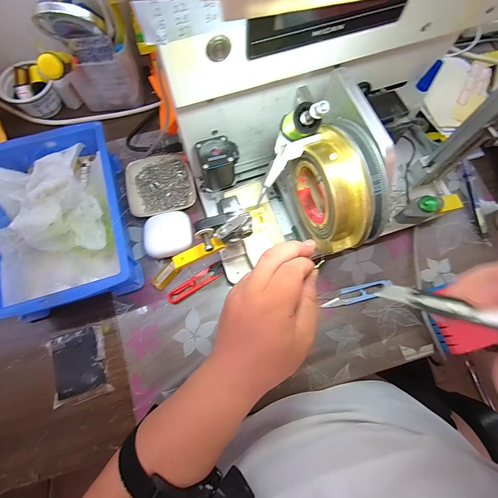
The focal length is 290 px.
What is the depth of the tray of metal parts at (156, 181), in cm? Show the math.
Endpoints: (126, 191), (193, 177)
True size ~ 10.5 cm
Apparent size = sqrt((193 - 126)**2 + (191 - 177)**2) = 68 px
Depth = focal length * true size / apparent size = 290 * 10.5 / 68 = 44.8 cm
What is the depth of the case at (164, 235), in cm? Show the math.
Endpoints: (142, 234), (193, 234)
True size ~ 7.2 cm
Apparent size = 193 - 142 = 51 px
Depth = focal length * true size / apparent size = 290 * 7.2 / 51 = 40.9 cm
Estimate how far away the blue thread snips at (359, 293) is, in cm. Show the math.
Endpoints: (318, 300), (391, 284)
True size ~ 10.2 cm
Apparent size = sqrt((391 - 318)**2 + (300 - 284)**2) = 75 px
Depth = focal length * true size / apparent size = 290 * 10.2 / 75 = 39.4 cm
